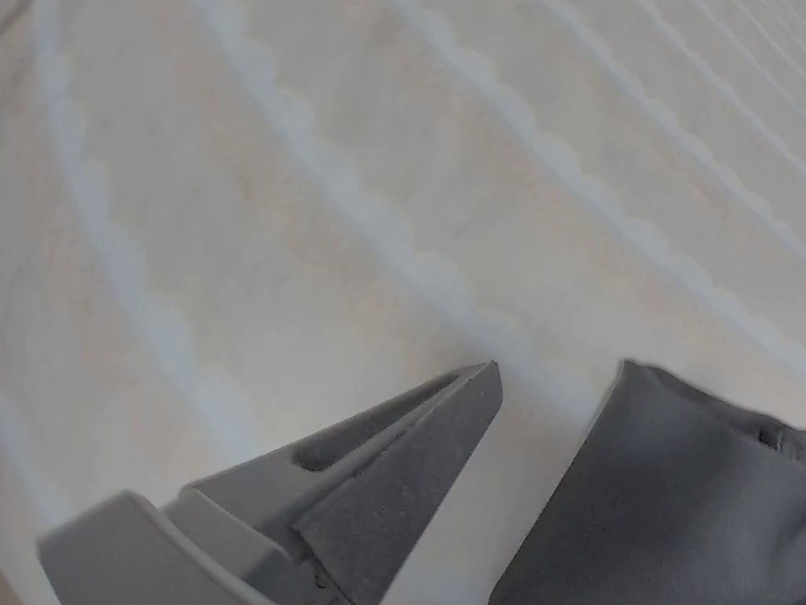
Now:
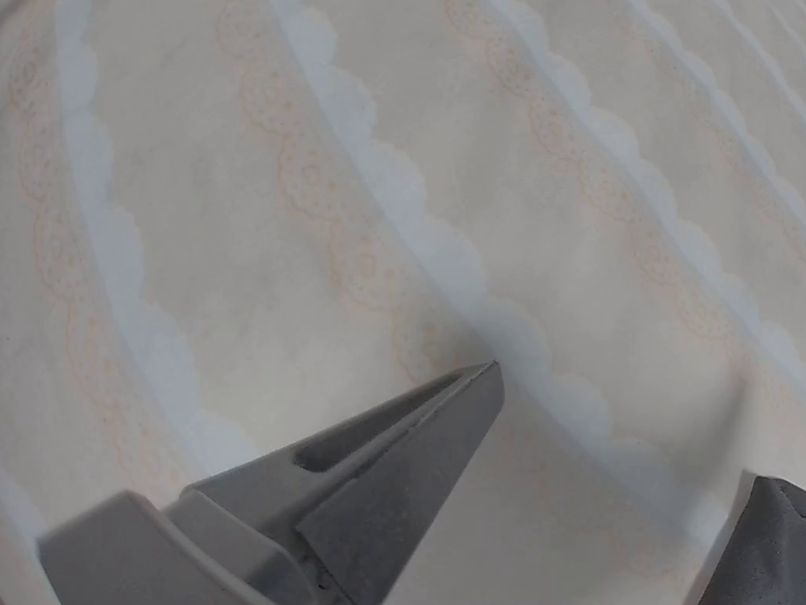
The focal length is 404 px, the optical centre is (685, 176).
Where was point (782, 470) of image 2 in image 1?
[659, 349]
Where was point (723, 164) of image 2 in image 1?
[587, 87]
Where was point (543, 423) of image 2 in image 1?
[414, 292]
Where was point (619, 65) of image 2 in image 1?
[485, 14]
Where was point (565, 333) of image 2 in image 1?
[433, 220]
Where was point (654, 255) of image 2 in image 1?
[515, 160]
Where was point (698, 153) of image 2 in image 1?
[561, 79]
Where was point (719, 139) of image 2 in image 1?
[585, 67]
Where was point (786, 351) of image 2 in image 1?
[657, 243]
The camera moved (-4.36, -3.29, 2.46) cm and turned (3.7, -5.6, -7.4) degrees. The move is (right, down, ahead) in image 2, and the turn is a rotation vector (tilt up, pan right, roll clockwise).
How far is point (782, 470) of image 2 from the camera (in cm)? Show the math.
Match in image 1: (659, 349)
Lens distortion: too large to triangulate
Depth by eye ≈ 13.6 cm
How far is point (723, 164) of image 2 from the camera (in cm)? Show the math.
Match in image 1: (587, 87)
Lens distortion: small
Corrected for the turn = (587, 87) rotated by (-3.7, 5.6, 7.4) degrees = (639, 106)
Disparity in x = 639 − 723 = -84 px
Pixels from centre = 639 − 685 = -46 px
Depth = (focal length × move right − pixels from centre × move ahead) ÷ disparity = (404 × (-4.36) − (-46) × 2.46) ÷ (-84) = (-1761.44 − (-113.16)) ÷ (-84) = -1648.28 ÷ (-84) = 19.6 cm
